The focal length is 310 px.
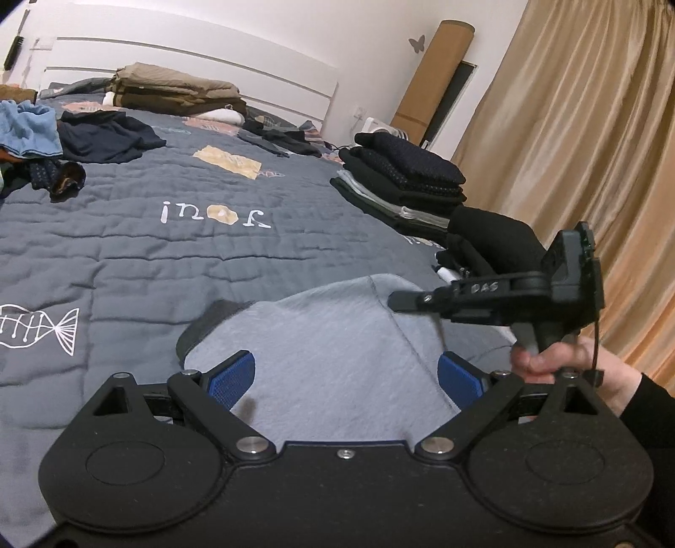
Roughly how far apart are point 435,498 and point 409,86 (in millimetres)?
2381

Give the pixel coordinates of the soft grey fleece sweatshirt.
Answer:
[328, 341]

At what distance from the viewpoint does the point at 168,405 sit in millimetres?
82

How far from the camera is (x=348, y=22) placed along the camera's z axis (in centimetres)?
151.3

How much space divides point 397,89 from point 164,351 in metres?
2.352

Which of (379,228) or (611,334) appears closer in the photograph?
(379,228)

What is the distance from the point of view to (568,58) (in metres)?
1.078

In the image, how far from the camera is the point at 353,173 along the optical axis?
0.931m

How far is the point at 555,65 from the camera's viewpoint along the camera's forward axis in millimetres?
1158

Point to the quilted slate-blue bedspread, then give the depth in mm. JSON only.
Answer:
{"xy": [169, 253], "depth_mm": 355}

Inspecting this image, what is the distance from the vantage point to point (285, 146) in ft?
4.074

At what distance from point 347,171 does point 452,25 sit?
5.707ft

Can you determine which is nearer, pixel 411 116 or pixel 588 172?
pixel 588 172

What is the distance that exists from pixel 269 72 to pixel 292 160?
0.854 m

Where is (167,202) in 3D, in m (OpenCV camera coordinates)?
(-0.296, -0.127, 0.451)

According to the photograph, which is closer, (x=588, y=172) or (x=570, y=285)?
(x=570, y=285)

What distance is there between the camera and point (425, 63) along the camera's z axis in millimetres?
1800

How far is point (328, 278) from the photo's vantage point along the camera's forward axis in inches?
18.75

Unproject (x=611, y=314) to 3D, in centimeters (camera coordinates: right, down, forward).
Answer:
(118.0, 15.7, 103.6)
